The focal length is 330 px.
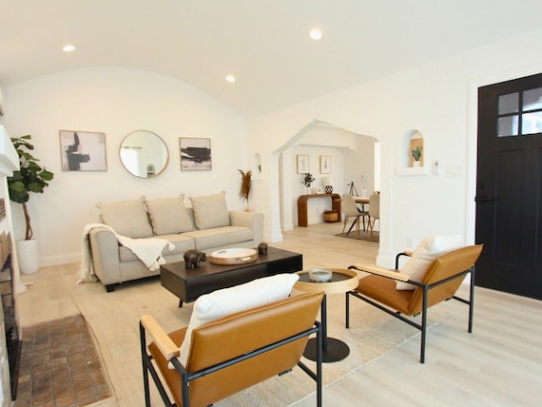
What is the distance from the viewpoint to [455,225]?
3586 millimetres

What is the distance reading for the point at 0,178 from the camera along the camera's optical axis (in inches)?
92.1

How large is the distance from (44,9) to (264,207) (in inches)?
175

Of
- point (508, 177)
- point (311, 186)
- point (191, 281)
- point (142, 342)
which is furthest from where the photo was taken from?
point (311, 186)

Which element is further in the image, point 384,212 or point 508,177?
point 384,212

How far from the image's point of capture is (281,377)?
1.95m

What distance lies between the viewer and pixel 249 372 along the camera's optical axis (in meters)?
1.41

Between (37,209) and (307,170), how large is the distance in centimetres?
598

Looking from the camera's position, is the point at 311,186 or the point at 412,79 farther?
the point at 311,186

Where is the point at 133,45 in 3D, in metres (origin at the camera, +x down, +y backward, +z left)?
(-2.21, -4.63, 1.91)

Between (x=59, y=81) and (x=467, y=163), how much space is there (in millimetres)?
5674

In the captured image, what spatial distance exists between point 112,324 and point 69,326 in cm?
36

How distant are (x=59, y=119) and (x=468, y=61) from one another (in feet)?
18.1

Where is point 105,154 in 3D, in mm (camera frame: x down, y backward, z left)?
(-790, -5354, 2683)

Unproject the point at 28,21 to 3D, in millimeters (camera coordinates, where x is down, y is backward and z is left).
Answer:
(-1756, -3233, 2343)

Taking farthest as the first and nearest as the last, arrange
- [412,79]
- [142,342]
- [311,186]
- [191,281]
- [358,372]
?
[311,186], [412,79], [191,281], [358,372], [142,342]

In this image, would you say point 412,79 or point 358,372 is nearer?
point 358,372

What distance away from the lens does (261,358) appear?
55.5 inches

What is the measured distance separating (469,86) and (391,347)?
280cm

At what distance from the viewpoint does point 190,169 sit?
6210mm

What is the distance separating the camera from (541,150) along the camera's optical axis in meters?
2.94

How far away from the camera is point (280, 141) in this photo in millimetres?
6136

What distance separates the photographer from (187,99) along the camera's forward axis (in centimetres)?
616
